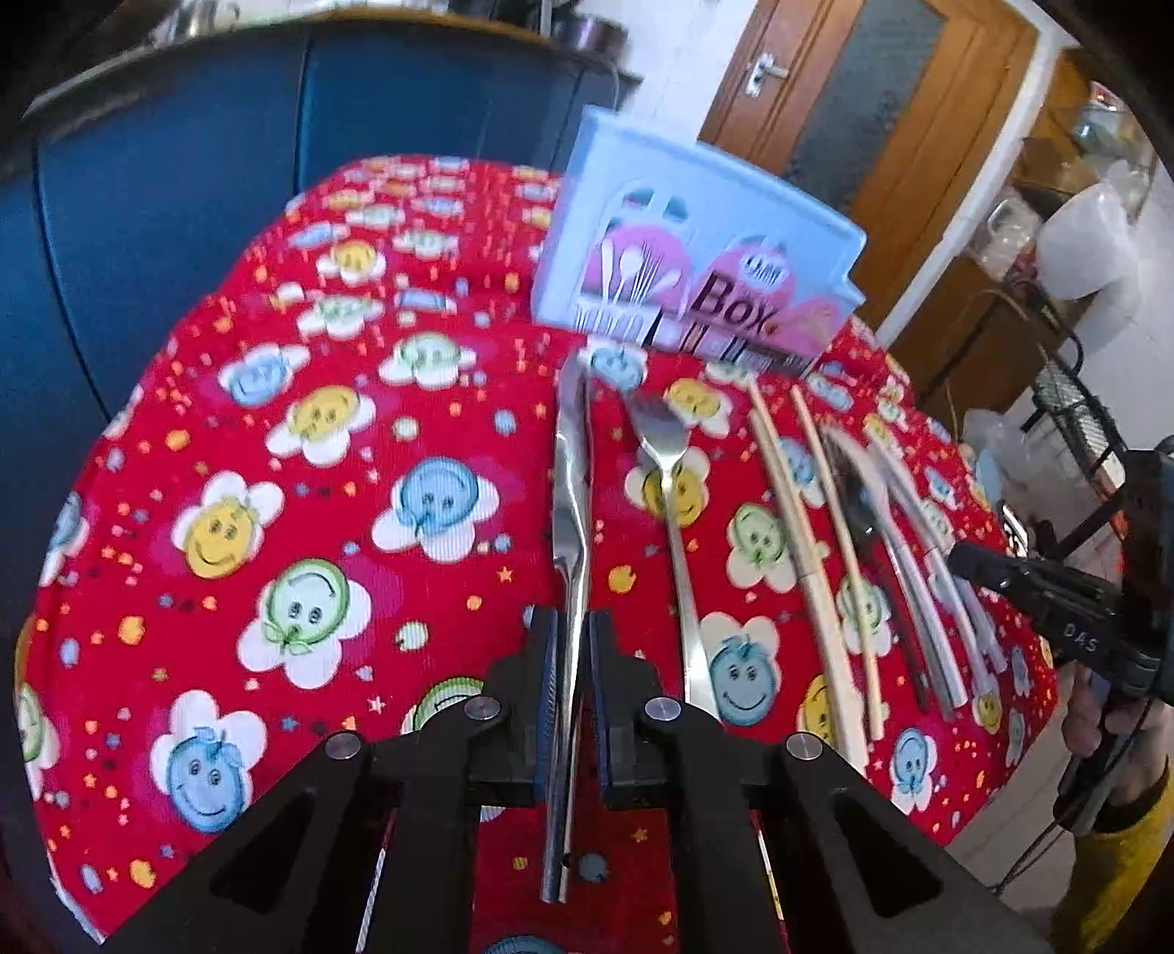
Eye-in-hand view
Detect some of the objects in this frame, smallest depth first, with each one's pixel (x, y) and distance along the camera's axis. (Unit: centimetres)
1. wooden chopstick: [847, 715]; 12.3 cm
2. wooden chopstick: [856, 585]; 16.0 cm
3. silver metal fork: [663, 437]; 17.2 cm
4. light blue plastic box: [641, 218]; 17.2 cm

